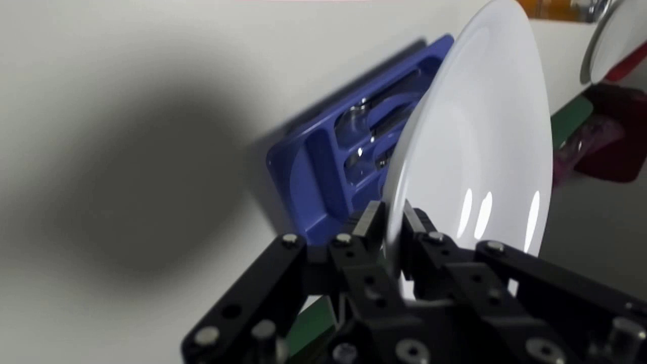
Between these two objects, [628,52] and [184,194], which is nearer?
[184,194]

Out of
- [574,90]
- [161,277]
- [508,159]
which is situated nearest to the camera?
[508,159]

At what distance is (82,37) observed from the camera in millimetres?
278

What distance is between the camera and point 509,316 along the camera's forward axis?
0.08 metres

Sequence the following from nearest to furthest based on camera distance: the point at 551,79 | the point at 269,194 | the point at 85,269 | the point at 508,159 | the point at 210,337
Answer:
the point at 210,337 < the point at 508,159 < the point at 85,269 < the point at 269,194 < the point at 551,79

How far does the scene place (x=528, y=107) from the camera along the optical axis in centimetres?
22.9

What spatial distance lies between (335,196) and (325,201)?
0.086 feet

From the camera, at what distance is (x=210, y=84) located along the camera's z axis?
14.07 inches

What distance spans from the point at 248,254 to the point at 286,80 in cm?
24.4

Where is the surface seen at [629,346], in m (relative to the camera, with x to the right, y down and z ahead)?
(0.076, 0.040, 0.085)

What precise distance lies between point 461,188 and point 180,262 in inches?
13.41

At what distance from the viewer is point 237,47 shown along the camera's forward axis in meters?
0.36

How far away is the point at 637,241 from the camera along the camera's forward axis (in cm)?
181.3

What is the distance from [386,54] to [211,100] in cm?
26.7

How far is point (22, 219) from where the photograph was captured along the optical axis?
0.996 ft

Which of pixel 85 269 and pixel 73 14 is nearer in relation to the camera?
pixel 73 14

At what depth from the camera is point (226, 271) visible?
18.84 inches

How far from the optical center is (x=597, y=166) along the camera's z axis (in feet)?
5.29

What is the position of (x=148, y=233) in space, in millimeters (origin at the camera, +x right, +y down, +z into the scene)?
(-188, 58, 383)

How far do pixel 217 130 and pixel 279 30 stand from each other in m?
0.13

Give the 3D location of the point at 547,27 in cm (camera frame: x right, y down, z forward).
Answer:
(50.0, -33.7, 75.7)

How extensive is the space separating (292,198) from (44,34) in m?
0.28

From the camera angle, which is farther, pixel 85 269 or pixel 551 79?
pixel 551 79
